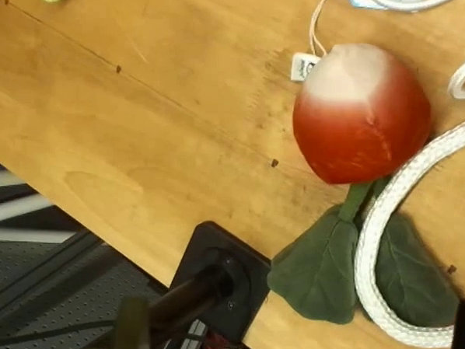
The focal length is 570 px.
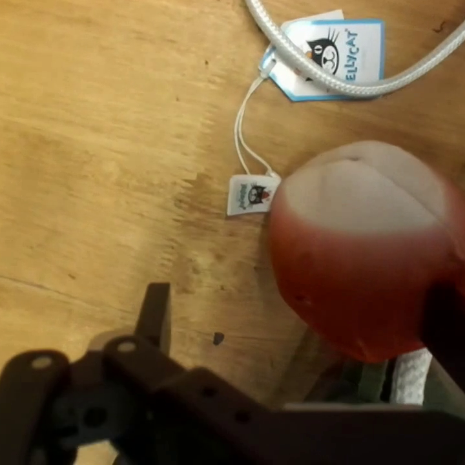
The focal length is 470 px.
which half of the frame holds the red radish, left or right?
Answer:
right
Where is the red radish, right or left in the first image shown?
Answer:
right
